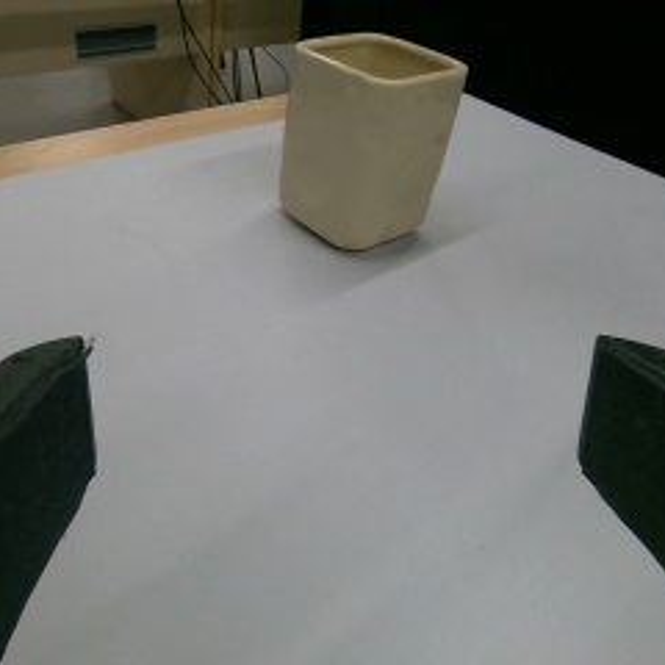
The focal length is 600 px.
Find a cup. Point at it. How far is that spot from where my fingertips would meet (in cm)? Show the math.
Where the fingertips would meet: at (329, 366), depth ≈ 11.2 cm
Cup: at (375, 95), depth ≈ 30.6 cm
Ahead = object depth − fingertip depth = 30.6 − 11.2 = 19.4 cm
Right of the fingertips ≈ 4.2 cm
Down from the fingertips ≈ -12.7 cm
Total distance = √(ahead² + right² + down²) = √(19.4² + 4.2² + (-12.7)²) = 23.6 cm
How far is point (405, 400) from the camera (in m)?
0.28
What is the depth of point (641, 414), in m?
0.08
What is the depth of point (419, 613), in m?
0.20
